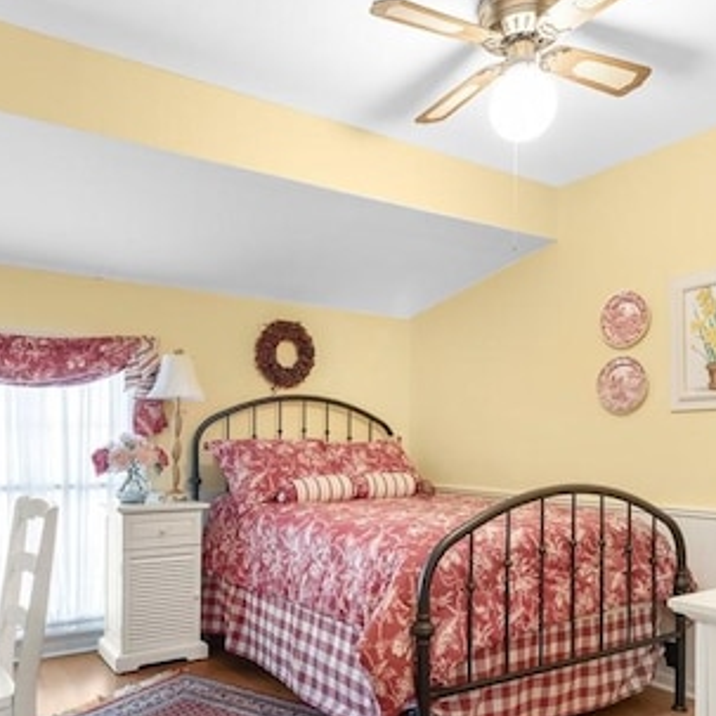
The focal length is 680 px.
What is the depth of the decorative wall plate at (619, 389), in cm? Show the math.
Edge pixels: (622, 355), (622, 416)
True size ≈ 30.6 cm
Apparent size = 416 − 355 = 61 px
Distance = focal length × true size / apparent size = 680 × 30.6 / 61 = 341.1 cm
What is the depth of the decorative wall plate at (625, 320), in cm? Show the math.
Edge pixels: (625, 290), (625, 350)
True size ≈ 30.2 cm
Apparent size = 350 − 290 = 60 px
Distance = focal length × true size / apparent size = 680 × 30.2 / 60 = 342.3 cm
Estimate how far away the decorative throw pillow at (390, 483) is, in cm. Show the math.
Edge pixels: (355, 485), (419, 485)
True size ≈ 38.0 cm
Apparent size = 419 − 355 = 64 px
Distance = focal length × true size / apparent size = 680 × 38.0 / 64 = 403.8 cm
